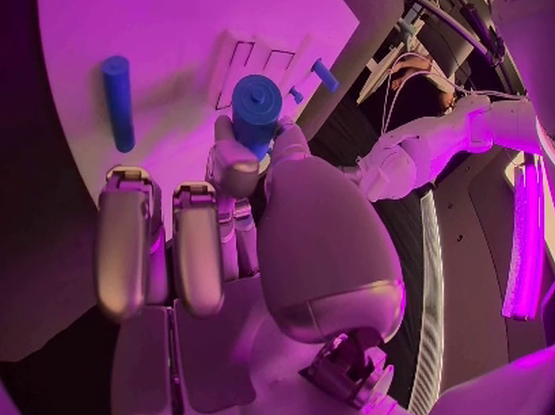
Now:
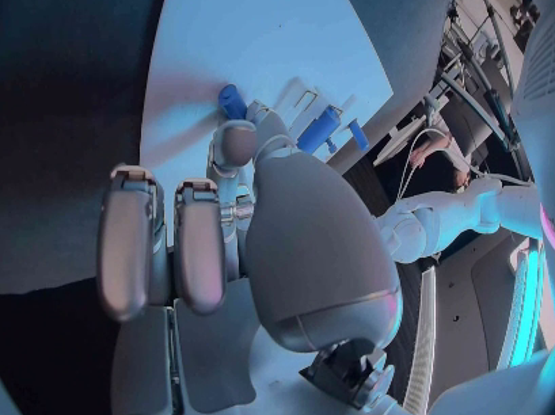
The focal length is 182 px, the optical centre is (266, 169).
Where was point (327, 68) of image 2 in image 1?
[263, 10]
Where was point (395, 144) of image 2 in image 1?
[376, 77]
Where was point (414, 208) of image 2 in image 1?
[400, 139]
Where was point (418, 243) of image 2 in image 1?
[408, 176]
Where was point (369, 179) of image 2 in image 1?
[355, 118]
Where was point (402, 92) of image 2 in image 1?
[370, 20]
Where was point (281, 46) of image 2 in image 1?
[189, 4]
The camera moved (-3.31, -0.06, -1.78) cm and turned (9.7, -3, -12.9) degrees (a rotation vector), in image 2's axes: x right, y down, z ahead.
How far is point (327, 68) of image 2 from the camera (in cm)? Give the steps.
Match in image 1: (263, 10)
Lens distortion: too large to triangulate
Estimated depth ≈ 15.5 cm
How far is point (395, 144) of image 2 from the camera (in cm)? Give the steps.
Match in image 1: (376, 77)
Lens distortion: too large to triangulate
Estimated depth ≈ 151.3 cm
